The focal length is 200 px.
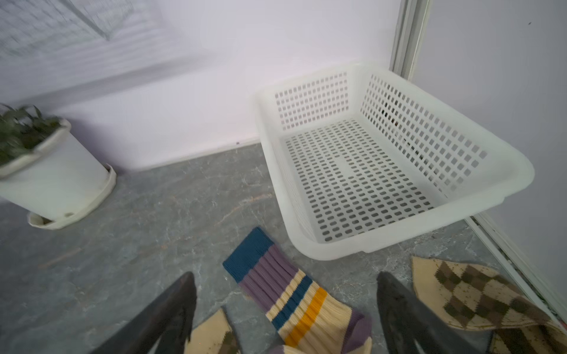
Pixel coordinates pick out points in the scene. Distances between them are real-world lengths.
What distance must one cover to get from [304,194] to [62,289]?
0.419m

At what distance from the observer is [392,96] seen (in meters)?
0.374

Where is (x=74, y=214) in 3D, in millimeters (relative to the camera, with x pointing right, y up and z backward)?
(-420, -79, -396)

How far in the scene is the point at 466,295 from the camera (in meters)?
0.224

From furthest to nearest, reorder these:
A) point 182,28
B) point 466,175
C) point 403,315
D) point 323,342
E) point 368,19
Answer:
point 368,19 > point 182,28 > point 466,175 > point 323,342 > point 403,315

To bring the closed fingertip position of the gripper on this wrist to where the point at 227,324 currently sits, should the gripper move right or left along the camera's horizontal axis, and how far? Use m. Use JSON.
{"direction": "left", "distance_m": 0.072}

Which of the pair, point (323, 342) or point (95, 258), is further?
point (95, 258)

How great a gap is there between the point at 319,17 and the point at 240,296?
1.440 feet

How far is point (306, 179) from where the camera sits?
38.1cm

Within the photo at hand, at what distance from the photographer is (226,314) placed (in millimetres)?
257

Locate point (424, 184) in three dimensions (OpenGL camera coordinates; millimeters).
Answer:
(232, -20, -329)

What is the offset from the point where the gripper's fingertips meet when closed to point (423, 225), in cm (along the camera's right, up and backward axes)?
(13.0, 0.4, -9.2)

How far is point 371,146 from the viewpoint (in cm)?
40.9

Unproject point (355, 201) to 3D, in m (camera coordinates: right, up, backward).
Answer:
(0.117, -0.046, -0.332)

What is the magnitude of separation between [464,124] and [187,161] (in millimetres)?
524

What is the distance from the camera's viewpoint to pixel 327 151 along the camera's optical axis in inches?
16.54

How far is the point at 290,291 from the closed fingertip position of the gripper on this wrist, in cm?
18.9

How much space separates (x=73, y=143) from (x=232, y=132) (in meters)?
0.305

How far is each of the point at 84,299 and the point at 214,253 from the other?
0.202m

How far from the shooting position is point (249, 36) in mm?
357

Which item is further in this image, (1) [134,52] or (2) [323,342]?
(1) [134,52]

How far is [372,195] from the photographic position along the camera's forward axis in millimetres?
334

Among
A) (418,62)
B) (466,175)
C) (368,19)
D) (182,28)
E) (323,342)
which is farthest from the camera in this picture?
(418,62)

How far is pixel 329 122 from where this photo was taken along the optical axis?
48.4cm

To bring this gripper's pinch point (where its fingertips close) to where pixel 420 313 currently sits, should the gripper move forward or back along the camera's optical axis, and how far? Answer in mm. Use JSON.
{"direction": "back", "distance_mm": 27}

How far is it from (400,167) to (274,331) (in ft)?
1.037

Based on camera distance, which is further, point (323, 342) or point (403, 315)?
point (323, 342)
